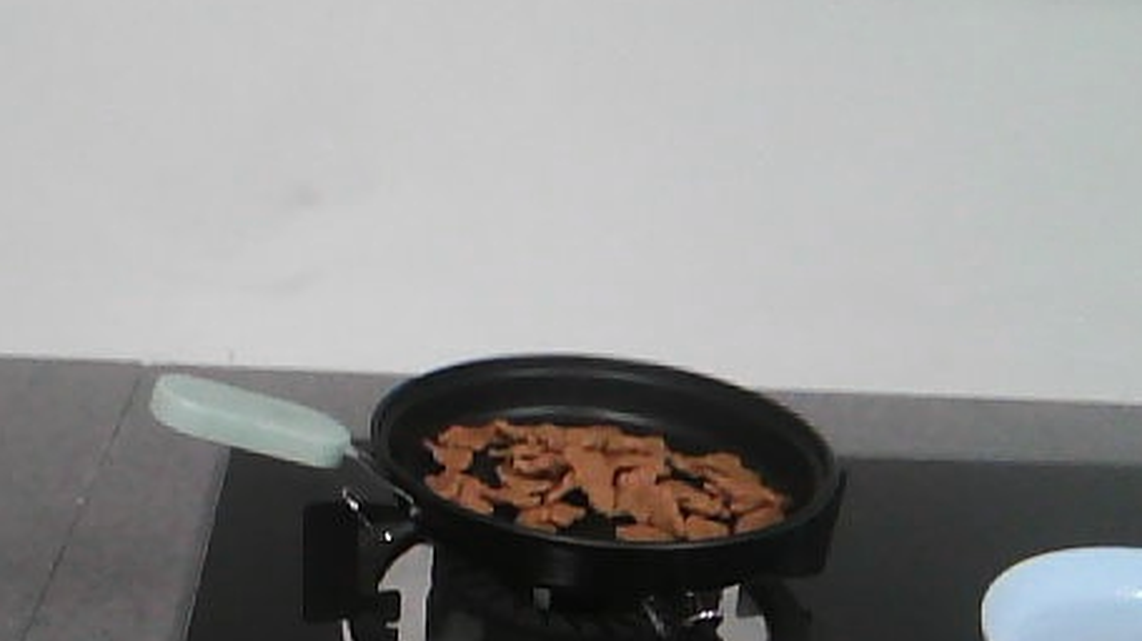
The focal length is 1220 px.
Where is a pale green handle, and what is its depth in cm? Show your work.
Position in the image: (251, 419)
Endpoints: (150, 395), (354, 448)
Size in the image = √((354 - 150)² + (448 - 395)²) = 211 px
True size ≈ 6.6 cm
Distance = focal length × true size / size in the image = 1220 × 6.6 / 211 = 38.2 cm
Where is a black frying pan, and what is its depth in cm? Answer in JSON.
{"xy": [602, 471], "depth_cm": 44.3}
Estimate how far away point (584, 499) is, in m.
0.435
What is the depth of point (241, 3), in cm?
62.0
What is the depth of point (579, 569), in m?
0.372
